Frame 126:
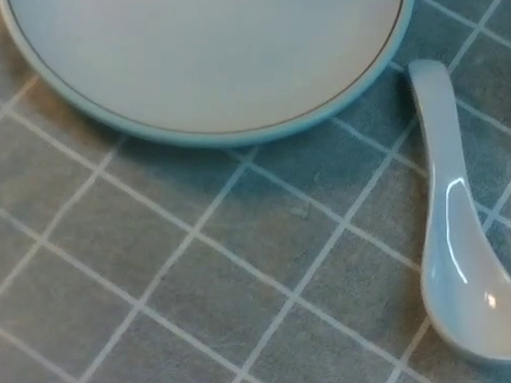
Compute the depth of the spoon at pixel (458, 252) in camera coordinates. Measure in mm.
I'd say 382mm.
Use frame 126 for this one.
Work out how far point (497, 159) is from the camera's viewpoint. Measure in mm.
It's about 407mm away.
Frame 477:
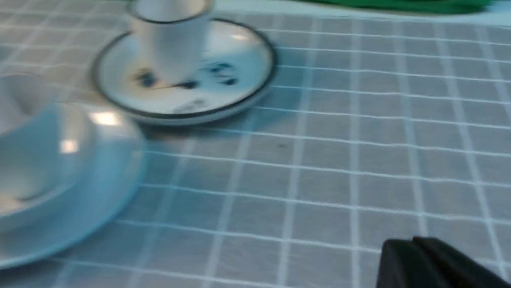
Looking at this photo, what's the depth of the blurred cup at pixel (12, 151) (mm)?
Close to 290mm.
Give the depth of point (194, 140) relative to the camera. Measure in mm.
Roughly 413mm.
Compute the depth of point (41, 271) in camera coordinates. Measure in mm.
The camera is 307mm from point (41, 271).
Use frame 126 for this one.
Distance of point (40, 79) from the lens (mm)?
Depth: 405mm.
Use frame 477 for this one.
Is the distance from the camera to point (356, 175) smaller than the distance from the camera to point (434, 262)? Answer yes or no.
no
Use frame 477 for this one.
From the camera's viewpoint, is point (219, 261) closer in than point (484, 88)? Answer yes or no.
yes
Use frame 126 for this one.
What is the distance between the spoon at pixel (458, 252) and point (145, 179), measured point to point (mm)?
131mm
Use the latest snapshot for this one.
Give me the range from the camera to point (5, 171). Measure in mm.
302mm, roughly.
